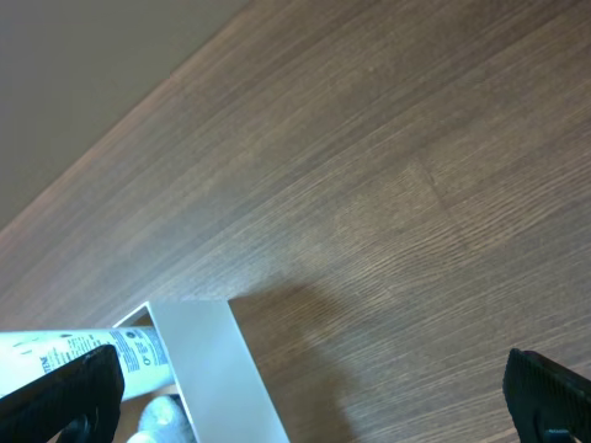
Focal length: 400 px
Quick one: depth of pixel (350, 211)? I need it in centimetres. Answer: 37.1 centimetres.
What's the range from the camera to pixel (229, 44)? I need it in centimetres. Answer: 48.4 centimetres.
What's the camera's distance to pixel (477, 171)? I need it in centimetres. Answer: 32.3 centimetres.
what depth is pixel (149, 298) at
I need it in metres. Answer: 0.470 metres.
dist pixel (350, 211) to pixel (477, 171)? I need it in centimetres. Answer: 11.6 centimetres.
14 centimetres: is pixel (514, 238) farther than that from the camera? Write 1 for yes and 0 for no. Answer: 1
